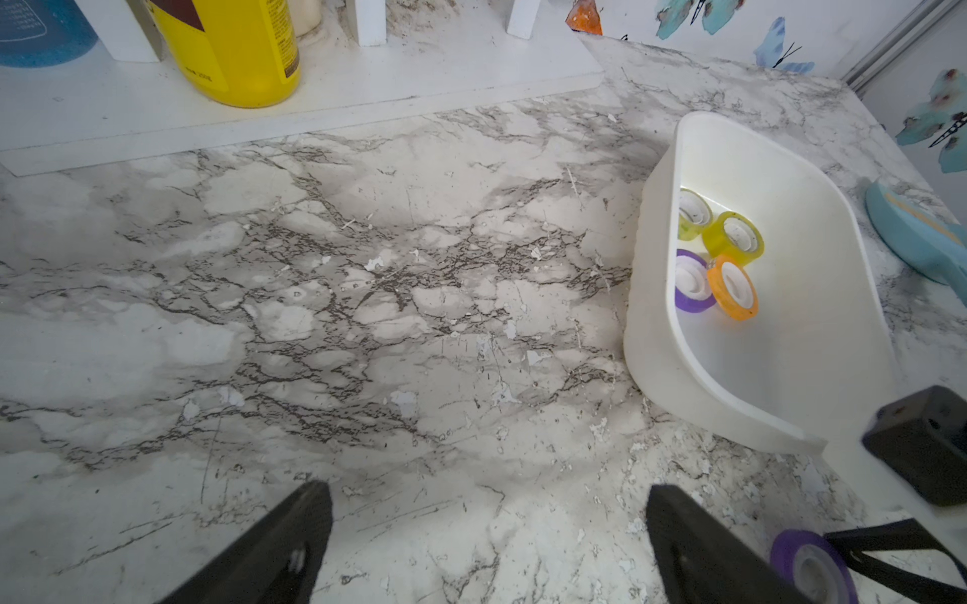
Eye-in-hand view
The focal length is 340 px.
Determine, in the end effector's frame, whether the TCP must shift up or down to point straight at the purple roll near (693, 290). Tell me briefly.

You'd move down.

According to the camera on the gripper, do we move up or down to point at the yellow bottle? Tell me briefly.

Shift up.

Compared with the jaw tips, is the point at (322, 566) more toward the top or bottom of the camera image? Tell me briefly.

The point at (322, 566) is nearer the bottom of the camera image than the jaw tips.

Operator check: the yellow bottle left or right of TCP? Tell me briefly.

It's left for the yellow bottle.

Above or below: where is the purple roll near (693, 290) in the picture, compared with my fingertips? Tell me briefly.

In the picture, the purple roll near (693, 290) is above the fingertips.

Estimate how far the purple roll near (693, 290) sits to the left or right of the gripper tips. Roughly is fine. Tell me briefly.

Just about 164 mm right.

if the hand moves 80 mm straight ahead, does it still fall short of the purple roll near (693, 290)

yes

